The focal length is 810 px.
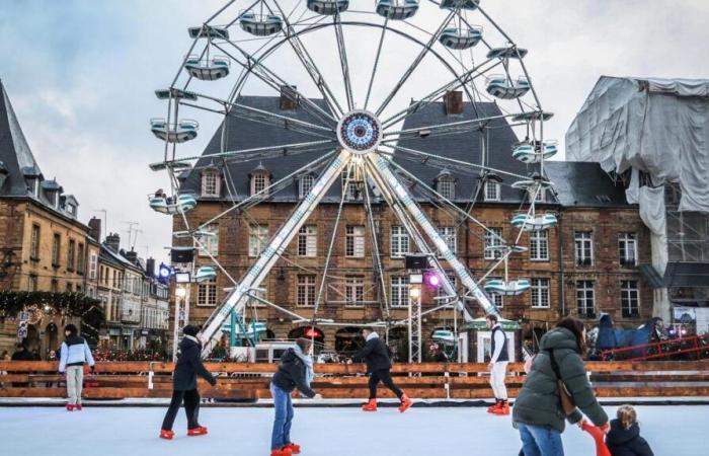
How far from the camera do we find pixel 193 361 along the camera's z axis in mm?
10578

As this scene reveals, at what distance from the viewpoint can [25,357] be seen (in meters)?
19.6

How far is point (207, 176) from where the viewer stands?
40.8 m

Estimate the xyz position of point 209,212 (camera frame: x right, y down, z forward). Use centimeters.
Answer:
(-722, -78, 4009)

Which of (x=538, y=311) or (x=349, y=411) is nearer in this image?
(x=349, y=411)

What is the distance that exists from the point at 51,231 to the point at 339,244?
1482cm

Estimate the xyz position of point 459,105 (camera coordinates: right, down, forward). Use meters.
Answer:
(5.51, -6.41, 42.41)

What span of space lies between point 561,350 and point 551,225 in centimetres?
1931

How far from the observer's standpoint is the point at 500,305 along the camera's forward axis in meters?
40.4

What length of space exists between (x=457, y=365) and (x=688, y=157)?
25.4 m

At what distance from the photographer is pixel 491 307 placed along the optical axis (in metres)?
22.7

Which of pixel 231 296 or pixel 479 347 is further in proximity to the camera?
pixel 479 347

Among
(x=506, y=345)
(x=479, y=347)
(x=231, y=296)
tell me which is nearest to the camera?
(x=506, y=345)

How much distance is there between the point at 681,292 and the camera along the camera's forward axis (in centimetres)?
3928

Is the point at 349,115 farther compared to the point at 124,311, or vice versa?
the point at 124,311

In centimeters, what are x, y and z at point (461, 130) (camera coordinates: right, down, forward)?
(349, -319, 2636)

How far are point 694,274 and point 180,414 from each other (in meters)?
30.9

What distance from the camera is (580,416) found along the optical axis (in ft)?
19.2

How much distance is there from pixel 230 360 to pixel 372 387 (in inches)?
285

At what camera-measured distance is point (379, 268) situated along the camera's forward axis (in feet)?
85.6

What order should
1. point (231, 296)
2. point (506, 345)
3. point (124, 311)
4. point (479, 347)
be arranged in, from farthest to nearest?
point (124, 311) → point (479, 347) → point (231, 296) → point (506, 345)

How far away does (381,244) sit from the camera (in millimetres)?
40312

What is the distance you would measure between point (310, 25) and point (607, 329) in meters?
12.5
